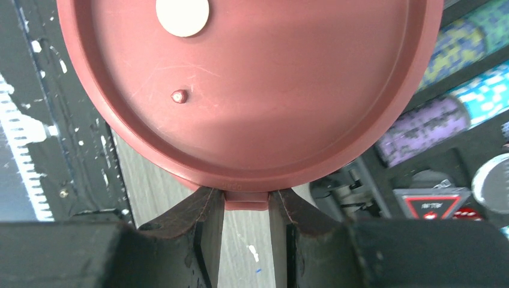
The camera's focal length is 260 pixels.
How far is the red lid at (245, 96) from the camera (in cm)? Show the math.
Actual size ≈ 13.1 cm
Opposite edges: (89, 96), (410, 96)
Apparent size = 410 − 89 = 321 px
Depth = focal length × actual size / apparent size = 260 × 13.1 / 321 = 10.6 cm
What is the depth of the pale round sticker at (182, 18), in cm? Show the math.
Actual size ≈ 2.1 cm
Opposite edges: (158, 18), (207, 18)
Apparent size = 207 − 158 = 49 px
Depth = focal length × actual size / apparent size = 260 × 2.1 / 49 = 11.1 cm
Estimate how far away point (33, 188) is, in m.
0.331
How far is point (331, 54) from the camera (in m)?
0.112
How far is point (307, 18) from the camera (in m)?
0.110
